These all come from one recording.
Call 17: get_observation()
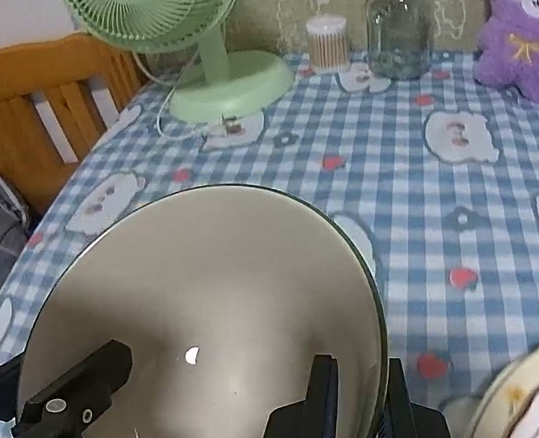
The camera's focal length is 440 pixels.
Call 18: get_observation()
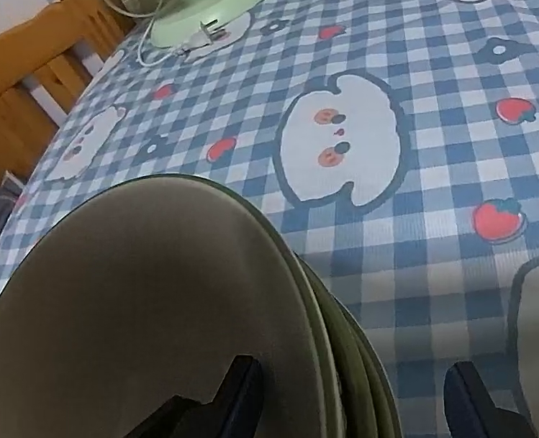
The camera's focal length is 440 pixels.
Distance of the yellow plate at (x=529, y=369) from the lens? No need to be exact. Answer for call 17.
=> ~21 centimetres
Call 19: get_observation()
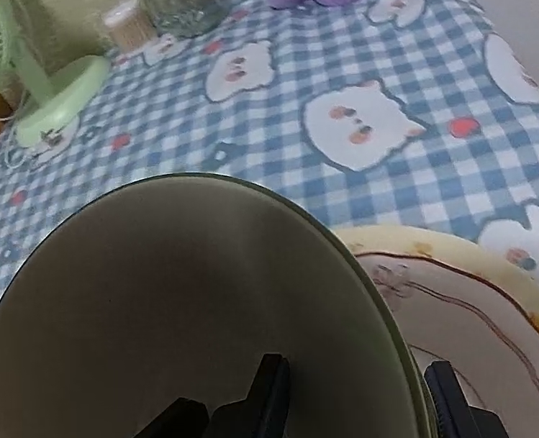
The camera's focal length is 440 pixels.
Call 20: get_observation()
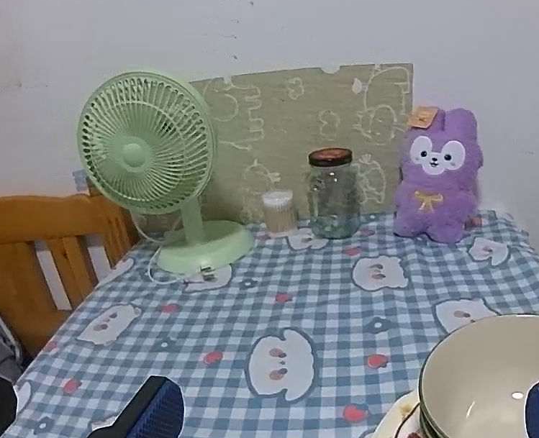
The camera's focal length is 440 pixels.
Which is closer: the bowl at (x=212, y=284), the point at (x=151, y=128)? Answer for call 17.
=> the bowl at (x=212, y=284)
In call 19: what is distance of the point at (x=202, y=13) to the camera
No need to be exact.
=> ~51 centimetres
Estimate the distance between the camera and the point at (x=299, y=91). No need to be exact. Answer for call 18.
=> ~30 centimetres
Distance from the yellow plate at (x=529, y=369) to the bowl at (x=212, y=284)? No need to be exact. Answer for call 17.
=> ~18 centimetres
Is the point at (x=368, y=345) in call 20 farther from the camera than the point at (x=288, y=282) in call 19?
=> yes
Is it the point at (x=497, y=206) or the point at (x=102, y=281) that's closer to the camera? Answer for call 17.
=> the point at (x=102, y=281)
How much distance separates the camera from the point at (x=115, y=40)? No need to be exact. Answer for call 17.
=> ~46 centimetres
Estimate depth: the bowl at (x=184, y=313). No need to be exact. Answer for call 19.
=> ~12 centimetres
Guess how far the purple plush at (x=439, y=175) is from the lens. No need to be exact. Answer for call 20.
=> ~65 centimetres
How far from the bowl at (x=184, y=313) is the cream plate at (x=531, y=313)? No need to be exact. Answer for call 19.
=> ~13 centimetres
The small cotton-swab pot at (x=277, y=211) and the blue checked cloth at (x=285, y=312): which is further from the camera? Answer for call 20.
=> the small cotton-swab pot
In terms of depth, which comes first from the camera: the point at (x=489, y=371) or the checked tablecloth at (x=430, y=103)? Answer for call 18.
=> the point at (x=489, y=371)
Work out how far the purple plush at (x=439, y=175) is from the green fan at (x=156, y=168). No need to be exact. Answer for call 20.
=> ~42 centimetres
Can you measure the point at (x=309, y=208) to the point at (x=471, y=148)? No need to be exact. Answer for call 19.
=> ~12 centimetres
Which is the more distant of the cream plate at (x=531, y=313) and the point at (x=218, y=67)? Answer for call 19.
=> the point at (x=218, y=67)
